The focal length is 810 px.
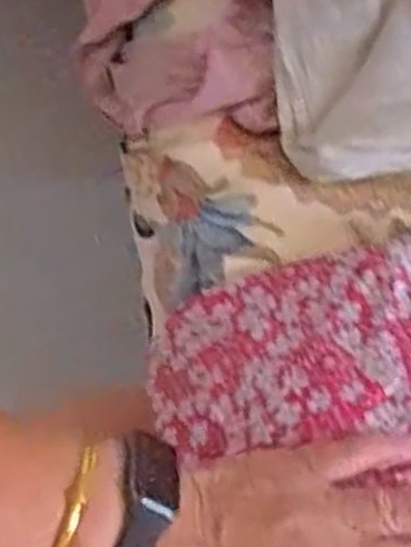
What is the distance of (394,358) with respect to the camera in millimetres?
417

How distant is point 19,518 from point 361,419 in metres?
0.17

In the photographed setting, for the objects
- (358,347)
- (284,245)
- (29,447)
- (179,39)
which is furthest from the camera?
(179,39)

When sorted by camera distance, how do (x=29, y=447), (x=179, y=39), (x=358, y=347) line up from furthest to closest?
(x=179, y=39), (x=358, y=347), (x=29, y=447)

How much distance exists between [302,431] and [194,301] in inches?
3.92

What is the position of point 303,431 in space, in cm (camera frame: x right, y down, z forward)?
(4.7, 7.6, 40.5)

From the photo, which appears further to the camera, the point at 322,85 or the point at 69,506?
the point at 322,85

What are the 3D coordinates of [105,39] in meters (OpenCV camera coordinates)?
(-0.076, -0.177, 0.593)

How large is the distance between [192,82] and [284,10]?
79 millimetres

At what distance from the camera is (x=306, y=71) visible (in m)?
0.50

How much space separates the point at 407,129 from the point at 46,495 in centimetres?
28.0

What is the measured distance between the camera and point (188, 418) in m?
0.43

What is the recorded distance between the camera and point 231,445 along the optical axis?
1.355 feet

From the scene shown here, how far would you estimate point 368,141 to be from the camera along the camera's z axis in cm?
45.9

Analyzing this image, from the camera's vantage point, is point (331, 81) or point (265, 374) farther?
point (331, 81)

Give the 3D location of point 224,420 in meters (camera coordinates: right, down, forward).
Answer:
(0.009, 0.074, 0.420)

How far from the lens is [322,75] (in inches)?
19.56

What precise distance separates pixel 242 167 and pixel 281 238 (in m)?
0.06

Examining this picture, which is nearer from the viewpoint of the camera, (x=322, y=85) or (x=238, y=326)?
(x=238, y=326)

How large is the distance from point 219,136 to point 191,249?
8.1 centimetres

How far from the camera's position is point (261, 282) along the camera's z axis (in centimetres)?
45.2

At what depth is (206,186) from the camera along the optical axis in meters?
0.50

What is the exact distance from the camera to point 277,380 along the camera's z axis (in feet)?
1.38
